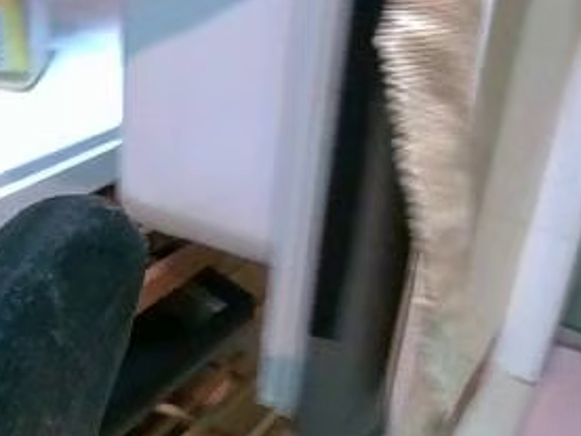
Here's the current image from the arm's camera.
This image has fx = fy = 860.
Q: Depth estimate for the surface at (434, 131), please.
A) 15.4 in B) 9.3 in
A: B
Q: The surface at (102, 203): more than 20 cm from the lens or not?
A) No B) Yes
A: A
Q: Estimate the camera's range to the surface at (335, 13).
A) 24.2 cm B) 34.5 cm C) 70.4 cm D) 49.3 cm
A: A
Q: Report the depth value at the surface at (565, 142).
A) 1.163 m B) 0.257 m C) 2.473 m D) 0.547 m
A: A
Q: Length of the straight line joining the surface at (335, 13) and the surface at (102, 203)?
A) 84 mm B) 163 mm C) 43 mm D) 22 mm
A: B
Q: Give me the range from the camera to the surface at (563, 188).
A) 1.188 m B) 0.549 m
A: A
